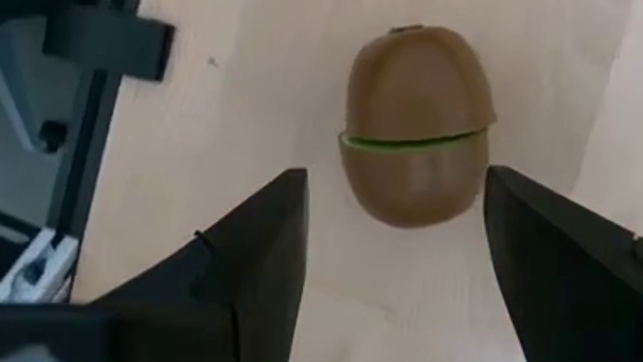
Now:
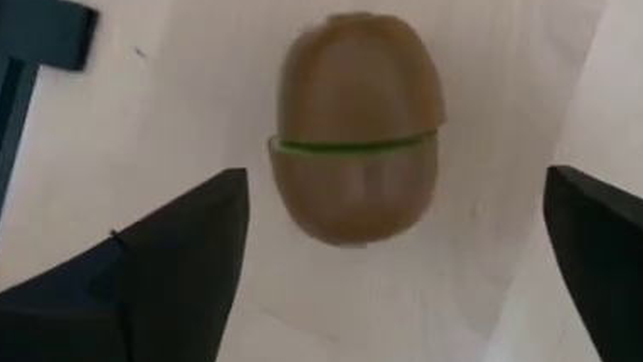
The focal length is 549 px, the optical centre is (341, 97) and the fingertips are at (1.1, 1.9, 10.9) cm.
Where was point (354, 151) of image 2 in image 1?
[416, 145]
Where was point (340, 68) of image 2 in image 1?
[403, 74]
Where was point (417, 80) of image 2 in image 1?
[469, 84]
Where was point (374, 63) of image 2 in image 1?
[432, 69]
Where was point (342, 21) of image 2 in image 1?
[401, 33]
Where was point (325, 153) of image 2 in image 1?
[390, 147]
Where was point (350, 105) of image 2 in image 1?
[412, 106]
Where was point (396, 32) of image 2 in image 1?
[450, 43]
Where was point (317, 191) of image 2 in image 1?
[382, 180]
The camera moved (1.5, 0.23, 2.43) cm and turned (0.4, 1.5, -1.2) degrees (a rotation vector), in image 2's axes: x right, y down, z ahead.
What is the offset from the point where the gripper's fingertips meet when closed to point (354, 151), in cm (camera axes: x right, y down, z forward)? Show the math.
In image 1: (416, 145)
Lens distortion: small
Without the rotation = (416, 145) rotated by (-0.4, -1.5, 1.2) degrees = (400, 150)
Shift in x = 400 − 354 = 46 px
Pixels from centre = 400 − 341 = 59 px
Depth = (focal length × move right − pixels from centre × move ahead) / shift = (549 × 1.5 − 59 × 2.43) / 46 = (823.5 − 143.37) / 46 = 680.13 / 46 = 14.8 cm
Right of the camera = (x − centre x) × depth / focal length = (354 − 341) × 14.8 / 549 = 0.4 cm
Down from the camera = (y − centre y) × depth / focal length = (151 − 97) × 14.8 / 549 = 1.5 cm
Offset = (right, down, depth) − fingertips = (0.4, 1.5, 14.8) − (1.1, 1.9, 10.9) = (-0.7, -0.4, 3.9) cm
Between the fingers? no
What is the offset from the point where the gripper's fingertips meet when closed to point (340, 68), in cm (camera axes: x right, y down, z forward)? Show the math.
In image 1: (403, 74)
Lens distortion: small
Without the rotation = (403, 74) rotated by (-0.4, -1.5, 1.2) degrees = (389, 79)
Shift in x = 389 − 340 = 49 px
Pixels from centre = 389 − 341 = 48 px
Depth = (focal length × move right − pixels from centre × move ahead) / shift = (549 × 1.5 − 48 × 2.43) / 49 = (823.5 − 116.64) / 49 = 706.86 / 49 = 14.4 cm
Right of the camera = (x − centre x) × depth / focal length = (340 − 341) × 14.4 / 549 = 0.0 cm
Down from the camera = (y − centre y) × depth / focal length = (68 − 97) × 14.4 / 549 = -0.8 cm
Offset = (right, down, depth) − fingertips = (0.0, -0.8, 14.4) − (1.1, 1.9, 10.9) = (-1.1, -2.7, 3.5) cm
Between the fingers? no
